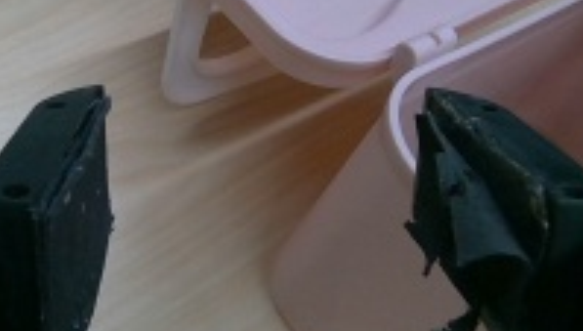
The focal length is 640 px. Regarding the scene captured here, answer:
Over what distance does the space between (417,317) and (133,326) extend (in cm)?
11.2

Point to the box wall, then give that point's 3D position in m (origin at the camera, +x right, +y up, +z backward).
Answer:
(411, 294), at (0.035, -0.038, -0.201)

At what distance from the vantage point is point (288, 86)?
1.120ft

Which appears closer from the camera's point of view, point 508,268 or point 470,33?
point 508,268

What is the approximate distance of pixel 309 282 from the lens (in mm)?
244

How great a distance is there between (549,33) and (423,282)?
0.114 meters

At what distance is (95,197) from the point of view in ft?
0.285

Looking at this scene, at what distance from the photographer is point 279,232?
0.295 meters

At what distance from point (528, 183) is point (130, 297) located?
0.677 ft

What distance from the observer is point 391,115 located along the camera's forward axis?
179 mm

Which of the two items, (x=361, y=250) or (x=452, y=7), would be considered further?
(x=452, y=7)

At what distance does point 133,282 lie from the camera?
26.0 centimetres

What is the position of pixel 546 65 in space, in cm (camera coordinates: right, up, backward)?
(10.4, 4.2, -27.4)

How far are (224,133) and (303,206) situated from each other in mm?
52

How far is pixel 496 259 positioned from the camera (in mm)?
81

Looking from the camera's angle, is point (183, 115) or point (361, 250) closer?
point (361, 250)

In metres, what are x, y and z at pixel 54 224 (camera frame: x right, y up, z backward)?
(-0.027, -0.007, -0.070)

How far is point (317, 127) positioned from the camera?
335mm
